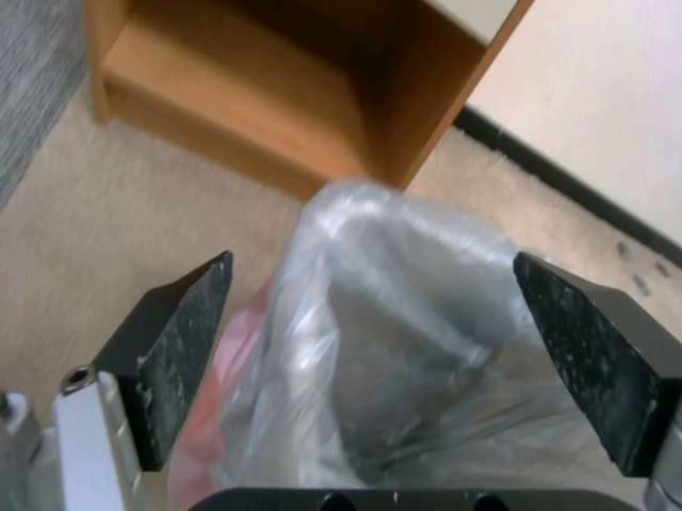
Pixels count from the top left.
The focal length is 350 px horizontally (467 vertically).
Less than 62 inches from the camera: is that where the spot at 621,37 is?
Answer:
Yep
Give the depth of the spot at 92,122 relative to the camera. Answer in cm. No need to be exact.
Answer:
43 centimetres
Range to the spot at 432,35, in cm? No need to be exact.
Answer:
48 centimetres
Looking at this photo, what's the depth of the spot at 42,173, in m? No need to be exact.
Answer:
0.38 metres
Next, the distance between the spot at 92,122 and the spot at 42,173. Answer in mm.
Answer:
76 millimetres
